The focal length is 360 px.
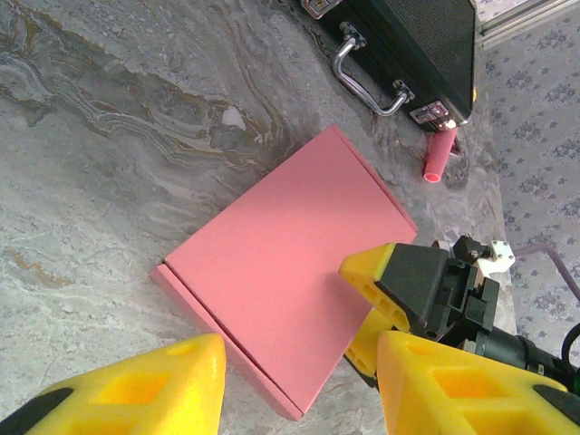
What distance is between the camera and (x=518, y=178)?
733 millimetres

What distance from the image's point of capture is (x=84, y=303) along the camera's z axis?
0.198 m

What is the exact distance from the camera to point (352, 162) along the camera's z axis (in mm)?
311

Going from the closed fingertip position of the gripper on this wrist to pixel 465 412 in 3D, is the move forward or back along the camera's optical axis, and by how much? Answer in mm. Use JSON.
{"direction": "back", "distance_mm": 37}

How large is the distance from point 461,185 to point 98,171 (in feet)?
1.677

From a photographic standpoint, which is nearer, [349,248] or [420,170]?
[349,248]

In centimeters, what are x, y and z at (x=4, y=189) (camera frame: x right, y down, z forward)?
(-15.0, -1.5, 18.2)

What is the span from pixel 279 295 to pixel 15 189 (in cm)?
16.1

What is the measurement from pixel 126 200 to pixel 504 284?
629mm

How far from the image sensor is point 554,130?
69.4 cm

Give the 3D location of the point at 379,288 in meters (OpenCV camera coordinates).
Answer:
(0.052, 0.044, 0.220)

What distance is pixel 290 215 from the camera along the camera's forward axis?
0.848 feet

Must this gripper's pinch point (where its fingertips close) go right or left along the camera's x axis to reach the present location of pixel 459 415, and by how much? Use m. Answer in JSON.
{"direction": "right", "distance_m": 0.024}

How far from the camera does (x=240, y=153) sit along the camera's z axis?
0.283 m

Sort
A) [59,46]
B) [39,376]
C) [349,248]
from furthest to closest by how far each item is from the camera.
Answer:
[349,248] > [59,46] > [39,376]

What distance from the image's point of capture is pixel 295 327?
23.8 cm

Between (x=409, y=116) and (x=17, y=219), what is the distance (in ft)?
1.424

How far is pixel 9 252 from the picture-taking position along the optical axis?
0.179 m

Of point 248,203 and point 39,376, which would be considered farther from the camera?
point 248,203

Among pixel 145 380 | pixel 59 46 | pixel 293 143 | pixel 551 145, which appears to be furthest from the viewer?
pixel 551 145

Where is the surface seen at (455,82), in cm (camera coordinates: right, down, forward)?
(19.3, -16.3, 42.2)

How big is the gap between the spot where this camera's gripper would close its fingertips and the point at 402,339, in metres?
0.027

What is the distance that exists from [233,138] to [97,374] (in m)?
0.232

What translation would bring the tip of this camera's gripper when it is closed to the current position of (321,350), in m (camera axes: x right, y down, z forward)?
(0.017, 0.056, 0.152)

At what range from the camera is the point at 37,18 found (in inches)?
7.94

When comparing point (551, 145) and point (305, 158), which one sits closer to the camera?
point (305, 158)

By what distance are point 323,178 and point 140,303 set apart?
16.1cm
